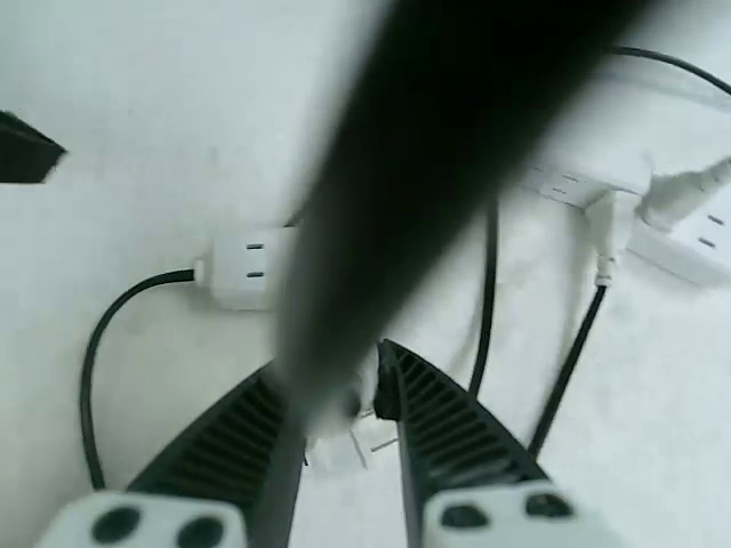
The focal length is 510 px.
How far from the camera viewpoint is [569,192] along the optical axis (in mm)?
227

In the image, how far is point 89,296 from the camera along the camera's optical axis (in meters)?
0.208

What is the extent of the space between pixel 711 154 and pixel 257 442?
256 millimetres

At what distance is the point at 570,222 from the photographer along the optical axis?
23.3 cm

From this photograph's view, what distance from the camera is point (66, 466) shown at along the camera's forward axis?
0.191m

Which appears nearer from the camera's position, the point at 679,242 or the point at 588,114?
the point at 679,242

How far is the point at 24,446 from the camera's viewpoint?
19.1cm

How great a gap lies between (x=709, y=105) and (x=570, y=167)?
0.105 m

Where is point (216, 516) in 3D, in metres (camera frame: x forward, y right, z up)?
(0.071, -0.022, -0.033)

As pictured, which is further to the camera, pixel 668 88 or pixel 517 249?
pixel 668 88

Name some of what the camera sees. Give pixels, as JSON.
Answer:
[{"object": "white two-prong plug", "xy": [339, 432]}]

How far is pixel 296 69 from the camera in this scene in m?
0.245

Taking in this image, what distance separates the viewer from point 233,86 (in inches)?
9.44

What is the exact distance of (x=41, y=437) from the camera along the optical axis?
0.192 m

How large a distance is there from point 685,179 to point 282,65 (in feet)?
0.588

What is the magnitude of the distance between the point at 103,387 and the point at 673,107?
286mm

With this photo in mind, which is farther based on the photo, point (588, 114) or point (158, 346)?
point (588, 114)

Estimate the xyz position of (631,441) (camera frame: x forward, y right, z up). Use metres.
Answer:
(0.208, 0.102, -0.067)
